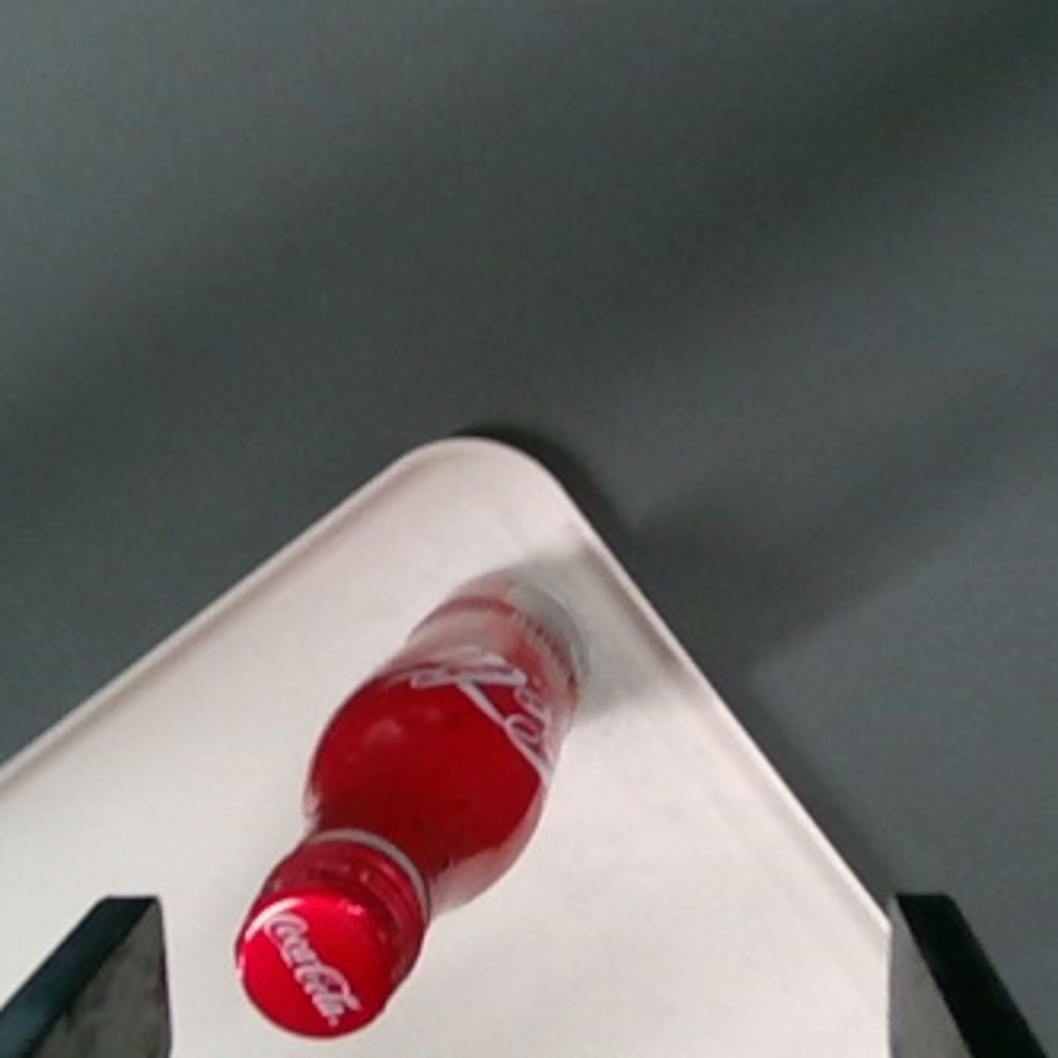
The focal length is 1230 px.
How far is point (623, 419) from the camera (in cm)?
36.5
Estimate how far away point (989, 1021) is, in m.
0.109
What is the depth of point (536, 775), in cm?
26.9
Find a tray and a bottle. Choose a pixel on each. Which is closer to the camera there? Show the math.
Tray: pixel (629, 1056), depth ≈ 38.6 cm
Bottle: pixel (431, 766), depth ≈ 24.4 cm
Comparison: 24.4 < 38.6
Closer: bottle
